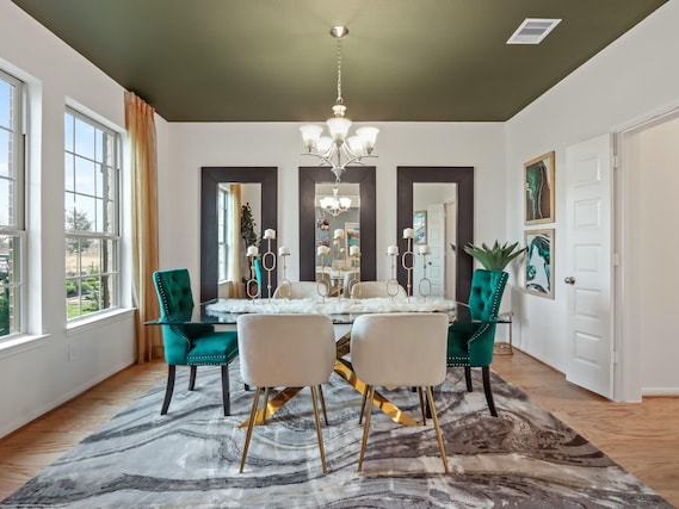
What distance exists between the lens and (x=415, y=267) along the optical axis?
5.19 meters

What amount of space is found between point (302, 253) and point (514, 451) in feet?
10.8

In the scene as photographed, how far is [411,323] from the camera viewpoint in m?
2.13

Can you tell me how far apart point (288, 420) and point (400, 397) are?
0.92 m

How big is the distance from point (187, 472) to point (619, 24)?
3971 millimetres

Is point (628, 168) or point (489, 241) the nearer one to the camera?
point (628, 168)

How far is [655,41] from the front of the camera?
2781 mm

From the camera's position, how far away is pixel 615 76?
3.19 m

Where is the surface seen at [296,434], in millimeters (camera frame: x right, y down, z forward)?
(-268, 1122, 2575)

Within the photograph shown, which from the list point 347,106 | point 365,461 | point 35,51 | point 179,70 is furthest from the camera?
point 347,106

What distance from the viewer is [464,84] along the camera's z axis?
3.91 meters

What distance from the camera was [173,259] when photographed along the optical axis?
5049 millimetres

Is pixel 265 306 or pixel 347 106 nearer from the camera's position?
pixel 265 306

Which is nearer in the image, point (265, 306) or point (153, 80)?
point (265, 306)

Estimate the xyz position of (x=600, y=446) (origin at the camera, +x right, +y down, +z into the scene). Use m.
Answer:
(1.56, 1.14, 2.46)

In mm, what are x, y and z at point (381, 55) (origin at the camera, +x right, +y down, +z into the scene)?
(333, -1594, 3302)

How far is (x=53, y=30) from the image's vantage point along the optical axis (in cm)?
299

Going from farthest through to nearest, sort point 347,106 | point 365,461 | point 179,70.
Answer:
point 347,106
point 179,70
point 365,461

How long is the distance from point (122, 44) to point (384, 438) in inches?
134

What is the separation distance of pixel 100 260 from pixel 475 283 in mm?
3412

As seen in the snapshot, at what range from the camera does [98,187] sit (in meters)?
3.85

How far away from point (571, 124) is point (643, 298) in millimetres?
1656

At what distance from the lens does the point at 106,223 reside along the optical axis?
397 centimetres
